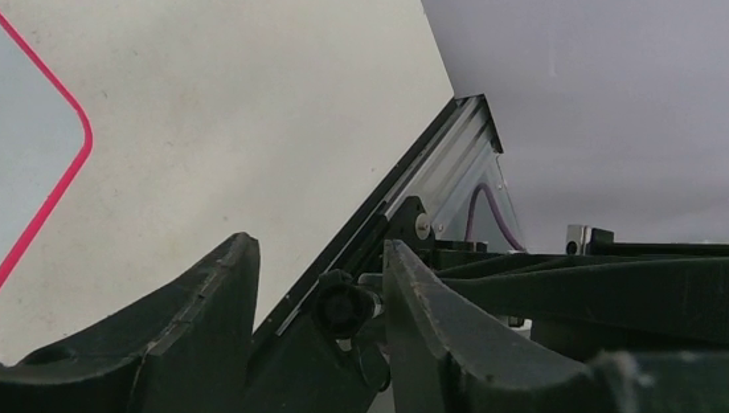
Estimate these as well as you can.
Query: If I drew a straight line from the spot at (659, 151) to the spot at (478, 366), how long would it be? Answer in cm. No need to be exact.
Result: They're about 72 centimetres apart.
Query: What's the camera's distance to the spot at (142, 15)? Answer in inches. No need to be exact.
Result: That's 15 inches.
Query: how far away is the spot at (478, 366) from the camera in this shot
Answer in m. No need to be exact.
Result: Depth: 0.07 metres.
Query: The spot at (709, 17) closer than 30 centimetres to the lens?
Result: No.
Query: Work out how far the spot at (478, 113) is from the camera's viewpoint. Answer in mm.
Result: The spot at (478, 113) sits about 770 millimetres away.
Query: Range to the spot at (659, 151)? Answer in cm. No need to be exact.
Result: About 70 centimetres.
